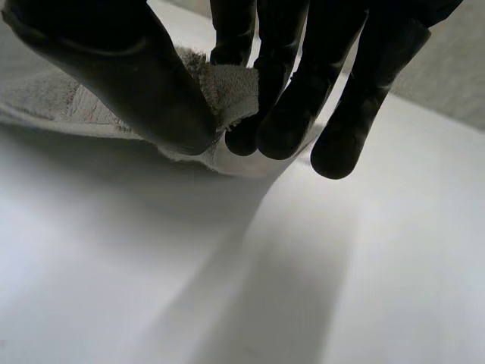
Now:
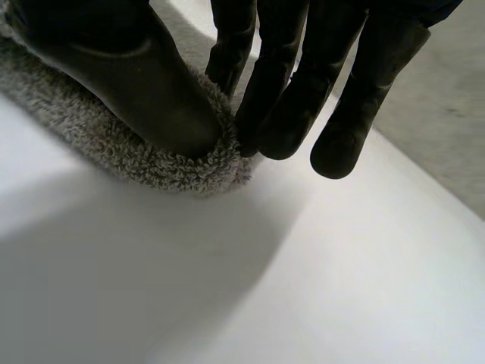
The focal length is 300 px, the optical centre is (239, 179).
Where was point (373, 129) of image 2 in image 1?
hidden
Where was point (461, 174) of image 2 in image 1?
[441, 94]
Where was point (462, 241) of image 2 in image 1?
[427, 151]
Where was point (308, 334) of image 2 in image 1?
[270, 223]
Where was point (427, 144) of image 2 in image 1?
[403, 77]
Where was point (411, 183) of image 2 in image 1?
[385, 117]
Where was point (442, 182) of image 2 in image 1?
[427, 105]
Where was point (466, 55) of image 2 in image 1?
out of view
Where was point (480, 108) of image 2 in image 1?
[439, 32]
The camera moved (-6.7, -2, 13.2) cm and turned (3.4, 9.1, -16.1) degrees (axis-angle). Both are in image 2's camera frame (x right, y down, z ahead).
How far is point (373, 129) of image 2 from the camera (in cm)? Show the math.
Match in image 1: hidden, so can't triangulate
Depth ~ 58.1 cm
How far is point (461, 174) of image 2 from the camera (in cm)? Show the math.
Match in image 1: (441, 94)
Lens distortion: small
With the camera's turn undone = (441, 94) rotated by (-3.4, -9.1, 16.1) degrees = (388, 166)
Parallax in x = 388 - 461 = -73 px
Pixels from centre = 388 - 239 = 149 px
Depth = (focal length * move right - pixels from centre * move ahead) / parallax = (300 * (-6.7) - 149 * 13.2) / (-73) = (-2010 - 1966.8) / (-73) = -3976.8 / (-73) = 54.5 cm
